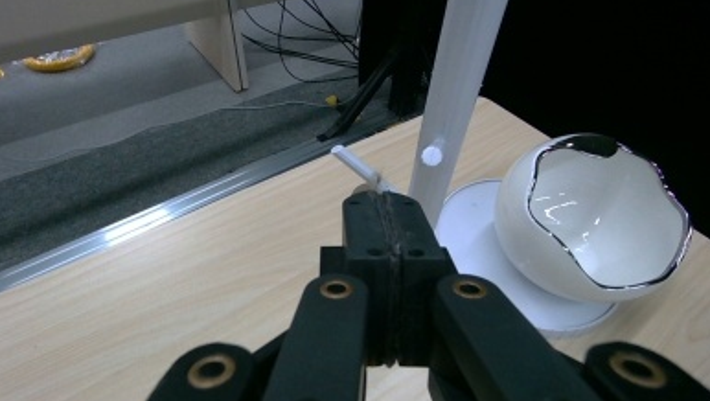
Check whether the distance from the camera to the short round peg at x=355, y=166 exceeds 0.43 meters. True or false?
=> false
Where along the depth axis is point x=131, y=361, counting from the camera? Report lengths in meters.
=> ~0.294 meters
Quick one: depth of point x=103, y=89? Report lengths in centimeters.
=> ~152.4 centimeters
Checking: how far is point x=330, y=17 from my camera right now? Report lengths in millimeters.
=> ~1857 millimeters
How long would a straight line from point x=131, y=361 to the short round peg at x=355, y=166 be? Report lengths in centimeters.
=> ~23.0 centimeters
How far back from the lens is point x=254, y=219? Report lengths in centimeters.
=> ~38.9 centimeters
